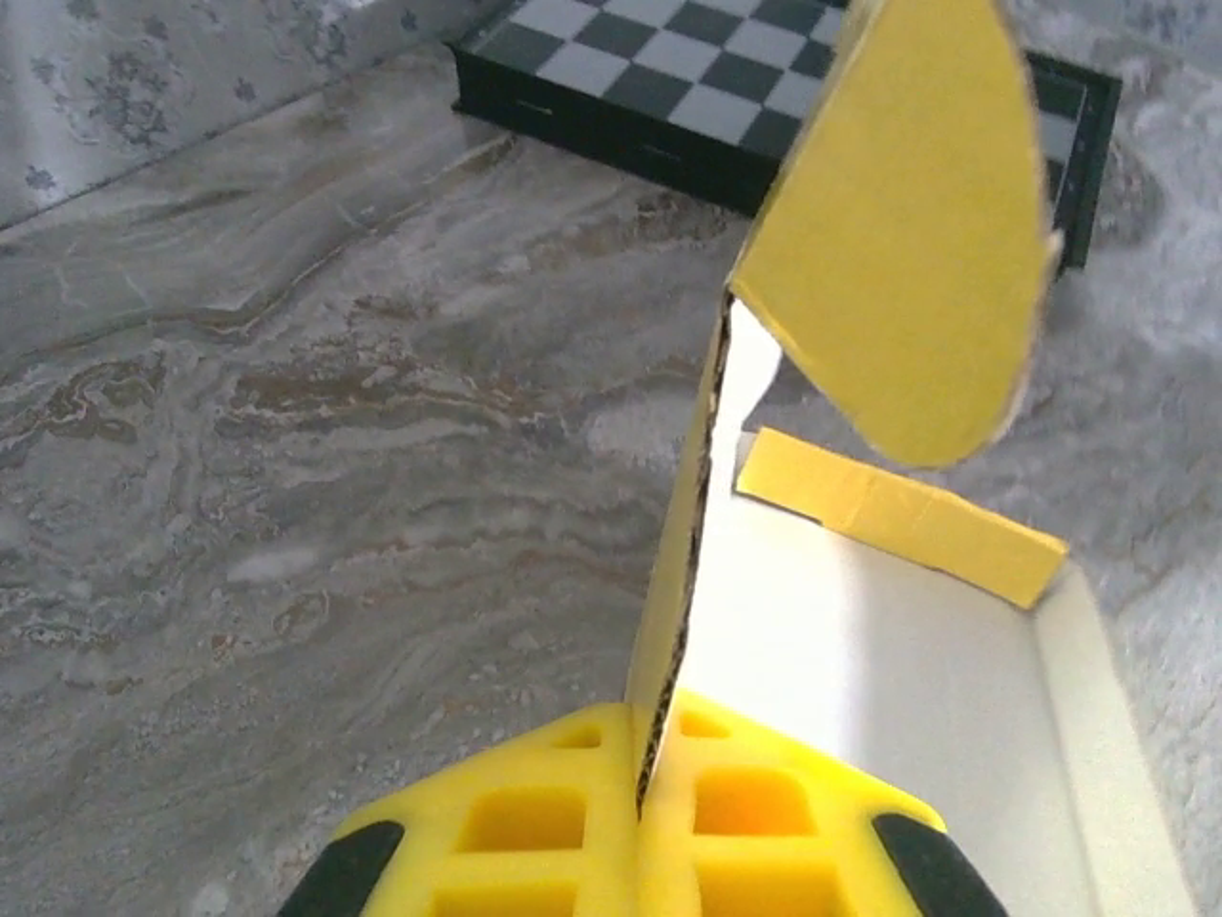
What's your best estimate of how long the yellow cardboard at <905, 516> is? Roughly is fine.
about 127 mm

what's the real distance the yellow cardboard at <905, 516> to the paper box at <837, 600>
Roughly is fine.
about 43 mm

How far does the yellow cardboard at <905, 516> lie from the point of view of this shot? Roughly is fine.
about 294 mm

